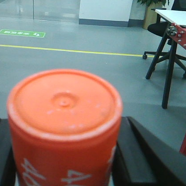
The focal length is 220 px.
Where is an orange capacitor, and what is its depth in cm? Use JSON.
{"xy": [64, 110], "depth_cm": 7.8}
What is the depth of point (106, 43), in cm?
343.5
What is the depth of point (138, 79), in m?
2.393
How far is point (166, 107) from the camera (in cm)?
193.7
